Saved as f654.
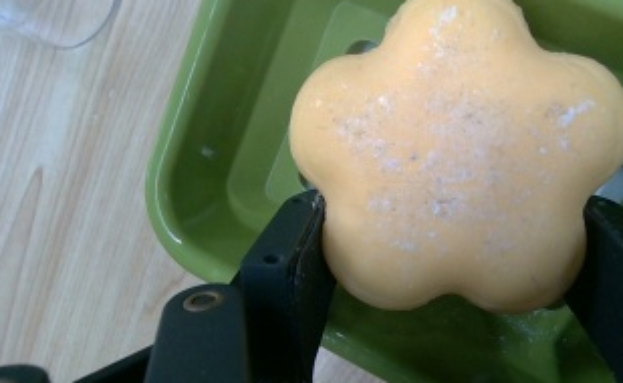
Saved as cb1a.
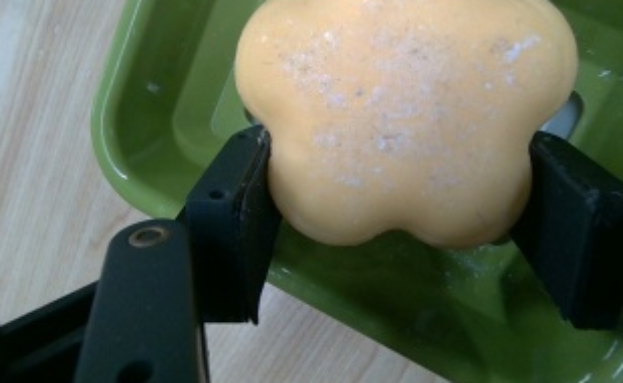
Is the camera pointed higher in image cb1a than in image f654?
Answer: no
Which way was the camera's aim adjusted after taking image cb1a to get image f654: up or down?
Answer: up
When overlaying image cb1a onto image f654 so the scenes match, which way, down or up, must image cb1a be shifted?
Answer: down
